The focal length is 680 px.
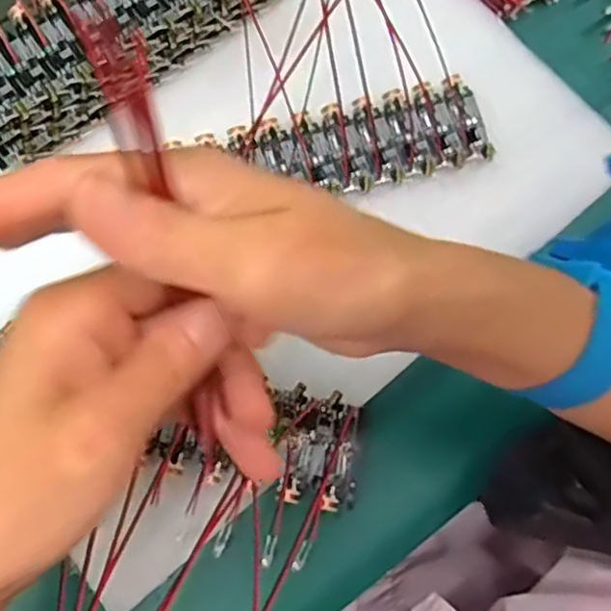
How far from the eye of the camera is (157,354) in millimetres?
178

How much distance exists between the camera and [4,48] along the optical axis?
284 mm

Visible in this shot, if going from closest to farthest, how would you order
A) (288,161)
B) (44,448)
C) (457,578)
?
1. (44,448)
2. (288,161)
3. (457,578)

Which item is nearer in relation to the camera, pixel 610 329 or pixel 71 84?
pixel 610 329

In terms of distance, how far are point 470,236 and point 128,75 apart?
17.7cm

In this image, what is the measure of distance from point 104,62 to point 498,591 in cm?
32.9

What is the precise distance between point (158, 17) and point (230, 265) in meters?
0.198

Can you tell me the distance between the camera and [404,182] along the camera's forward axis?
0.320 metres

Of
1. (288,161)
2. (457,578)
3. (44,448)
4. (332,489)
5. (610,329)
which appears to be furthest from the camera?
(457,578)

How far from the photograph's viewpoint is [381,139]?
32.2 cm

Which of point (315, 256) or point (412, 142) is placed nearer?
point (315, 256)

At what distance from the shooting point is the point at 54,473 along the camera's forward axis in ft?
0.511

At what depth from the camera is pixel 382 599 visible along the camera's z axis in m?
0.404

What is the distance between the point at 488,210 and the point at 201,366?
0.188 metres

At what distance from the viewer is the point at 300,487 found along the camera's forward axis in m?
0.283

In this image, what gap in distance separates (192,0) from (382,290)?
8.25 inches

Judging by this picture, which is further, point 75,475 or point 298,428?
point 298,428

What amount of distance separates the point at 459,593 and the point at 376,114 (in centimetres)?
25.3

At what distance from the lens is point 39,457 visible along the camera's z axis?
15.6 centimetres

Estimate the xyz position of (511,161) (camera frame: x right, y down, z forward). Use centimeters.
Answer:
(9.8, -7.0, 32.9)

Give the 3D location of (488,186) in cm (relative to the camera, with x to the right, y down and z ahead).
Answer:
(8.6, -5.7, 32.4)

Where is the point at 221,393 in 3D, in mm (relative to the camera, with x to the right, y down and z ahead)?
(-25, 25, 204)

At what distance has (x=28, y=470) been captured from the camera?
15.5 centimetres
